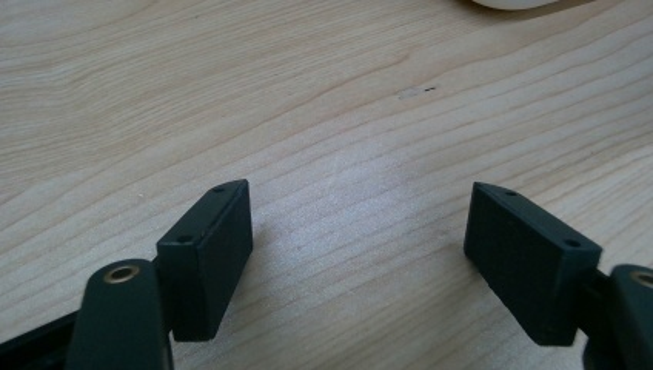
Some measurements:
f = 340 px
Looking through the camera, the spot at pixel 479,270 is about 9.8 centimeters away.
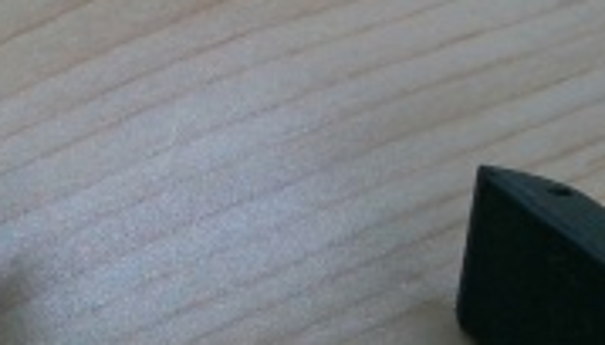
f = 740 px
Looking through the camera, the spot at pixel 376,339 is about 10.8 centimeters away.
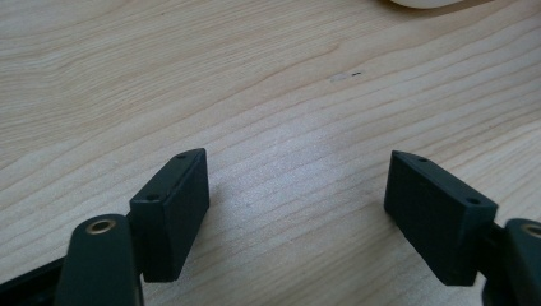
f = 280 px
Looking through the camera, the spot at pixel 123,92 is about 13.3 centimeters away.
